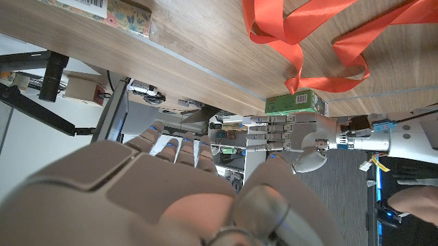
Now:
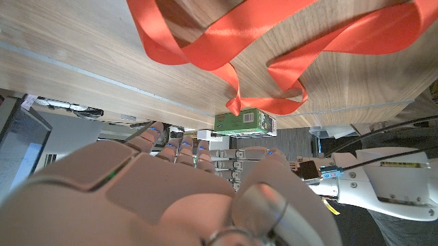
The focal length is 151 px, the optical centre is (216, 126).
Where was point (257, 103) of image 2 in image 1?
[314, 83]
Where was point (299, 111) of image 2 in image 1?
[357, 93]
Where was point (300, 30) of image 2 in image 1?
[370, 7]
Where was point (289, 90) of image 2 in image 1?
[350, 67]
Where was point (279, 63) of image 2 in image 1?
[345, 39]
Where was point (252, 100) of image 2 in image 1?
[309, 80]
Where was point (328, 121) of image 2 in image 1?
[392, 107]
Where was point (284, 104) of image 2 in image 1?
[342, 83]
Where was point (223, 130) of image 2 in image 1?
[274, 111]
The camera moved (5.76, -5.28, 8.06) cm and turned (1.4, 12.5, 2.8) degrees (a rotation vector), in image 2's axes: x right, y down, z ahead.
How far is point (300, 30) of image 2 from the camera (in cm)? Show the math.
In image 1: (370, 7)
Lens distortion: small, but non-square pixels can throw off triangulation
Depth by eye ≈ 16.0 cm
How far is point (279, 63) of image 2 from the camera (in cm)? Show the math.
In image 1: (345, 39)
Lens distortion: small, but non-square pixels can throw off triangulation
Depth by eye ≈ 20.4 cm
